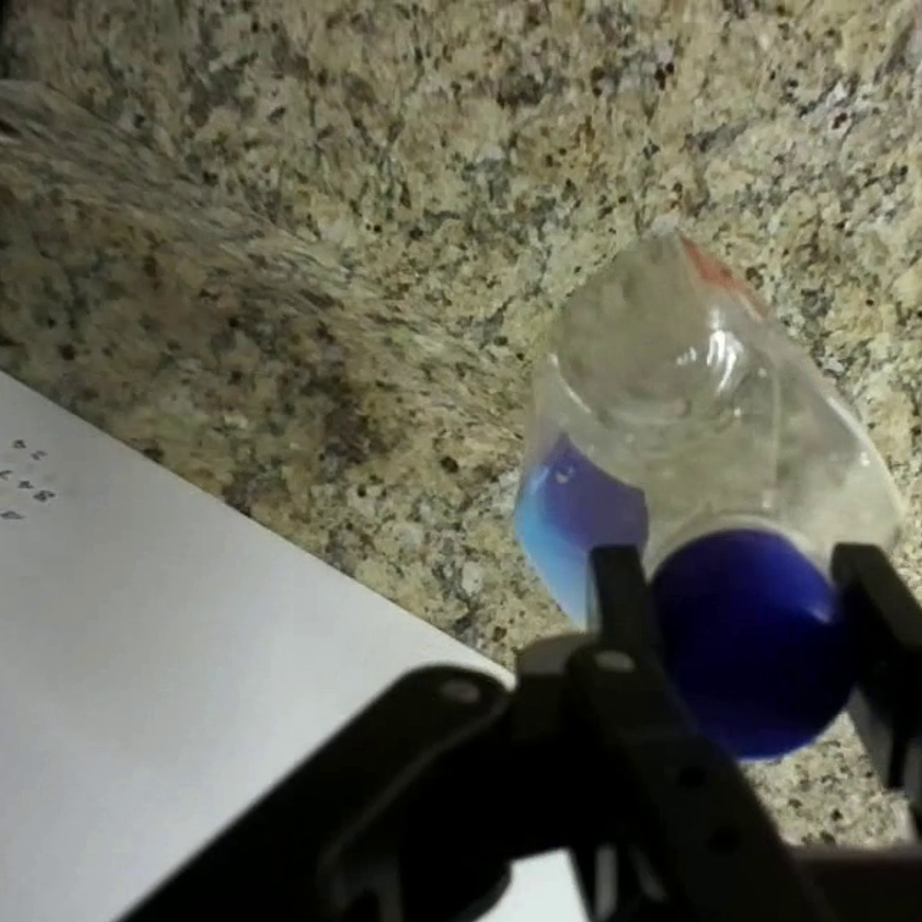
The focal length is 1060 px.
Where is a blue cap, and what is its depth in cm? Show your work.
Pixel: (749, 602)
Edge pixels: (732, 529), (776, 755)
Size in the image = sqrt((776 - 732)^2 + (755 - 529)^2) = 230 px
Actual size: about 3.4 cm
Depth = focal length * actual size / size in the image = 1060 * 3.4 / 230 = 15.7 cm
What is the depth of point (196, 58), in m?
0.47
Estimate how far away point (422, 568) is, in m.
0.42
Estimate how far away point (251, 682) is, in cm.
35.2
